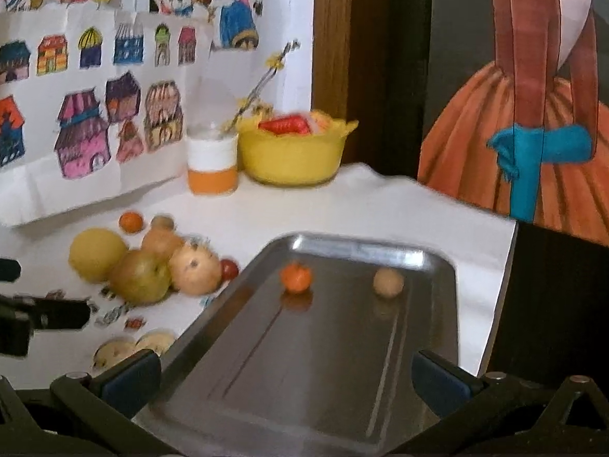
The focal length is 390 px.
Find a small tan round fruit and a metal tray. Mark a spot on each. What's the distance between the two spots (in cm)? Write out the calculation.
Small tan round fruit: at (387, 283), depth ≈ 34.8 cm
Metal tray: at (432, 317), depth ≈ 32.5 cm
Gap across the image ≈ 4.6 cm
Depth gap = 34.8 - 32.5 = 2.3 cm
Straight-line distance = √(gap across the image² + depth gap²) = √(4.6² + 2.3²) = 5.1 cm
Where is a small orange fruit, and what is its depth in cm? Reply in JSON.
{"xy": [295, 276], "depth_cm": 35.9}
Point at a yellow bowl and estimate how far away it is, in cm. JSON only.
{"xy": [291, 156], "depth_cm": 58.3}
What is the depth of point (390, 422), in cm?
22.9
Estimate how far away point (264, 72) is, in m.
0.693
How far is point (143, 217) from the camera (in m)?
0.525
